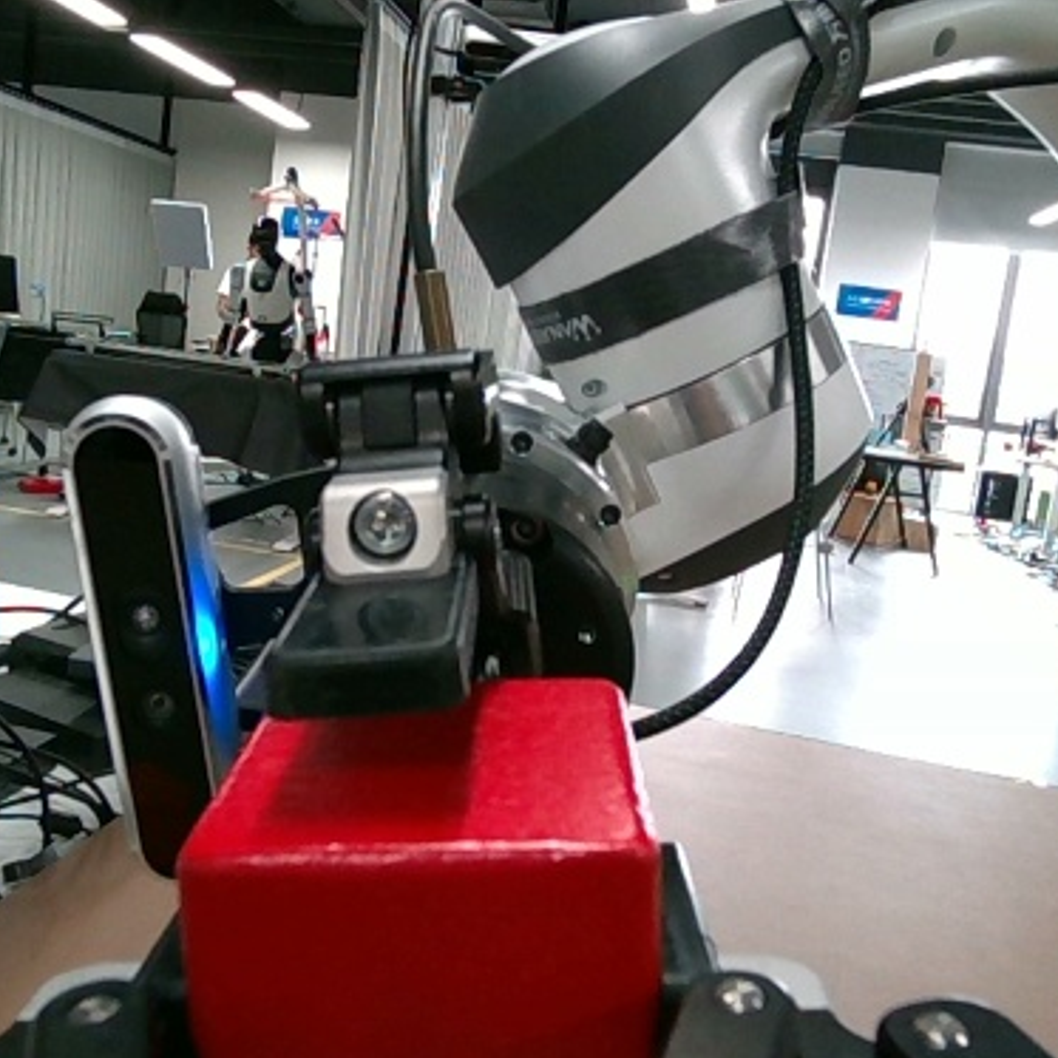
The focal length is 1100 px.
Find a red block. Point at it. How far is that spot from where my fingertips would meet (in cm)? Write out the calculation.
Where the fingertips would meet: at (451, 902), depth: about 16.4 cm
Red block: at (426, 892), depth: about 10.5 cm
Ahead = object depth - fingertip depth = 10.5 - 16.4 = -5.9 cm
Right of the fingertips: about 0.1 cm
Down from the fingertips: about -2.3 cm
Distance = sqrt(ahead^2 + right^2 + down^2) = sqrt((-5.9)^2 + 0.1^2 + (-2.3)^2) = 6.3 cm
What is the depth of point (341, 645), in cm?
11.5
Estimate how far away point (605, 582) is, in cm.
25.3
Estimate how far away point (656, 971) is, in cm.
10.9
